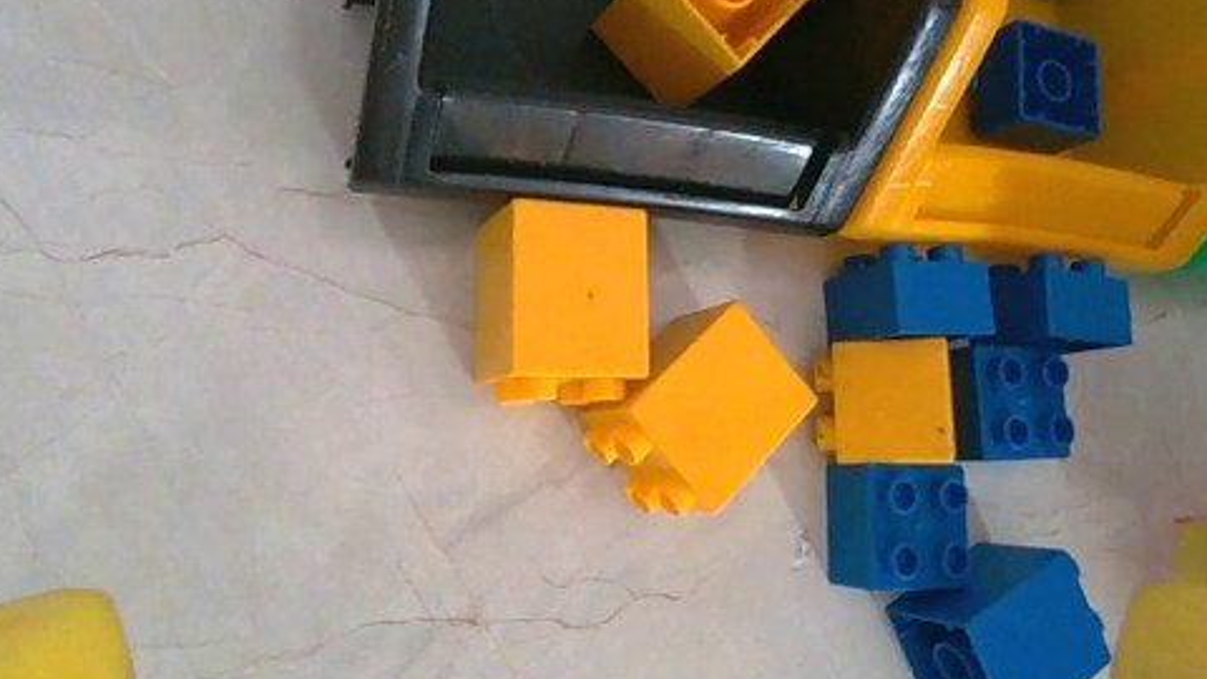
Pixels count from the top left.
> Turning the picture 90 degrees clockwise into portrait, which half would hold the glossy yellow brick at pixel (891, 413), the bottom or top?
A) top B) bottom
B
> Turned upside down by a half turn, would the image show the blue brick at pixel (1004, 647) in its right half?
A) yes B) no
B
